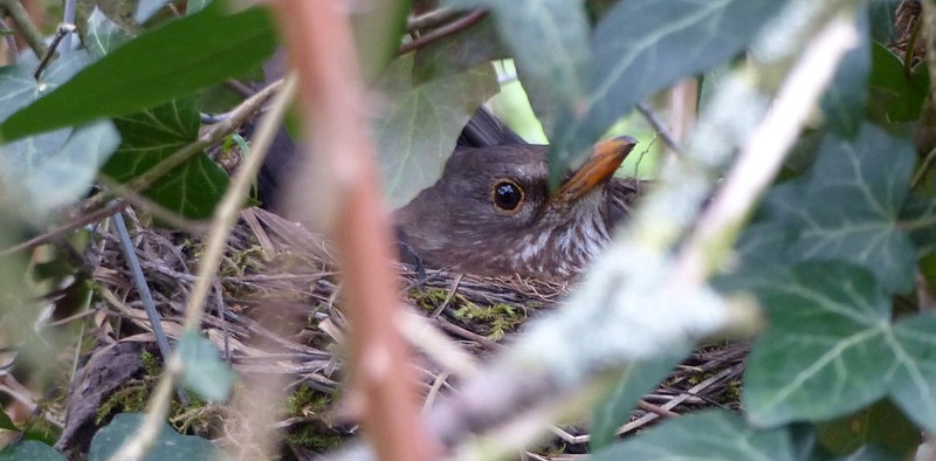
The camera sees the moss clump at pixel <493, 317> at a depth of 442 mm.
The distance between the lens and the point at <374, 309> is 200 mm.
The point at <831, 170> is at a depth of 262 mm.
The camera is separated from the point at <628, 304> by 222 mm.
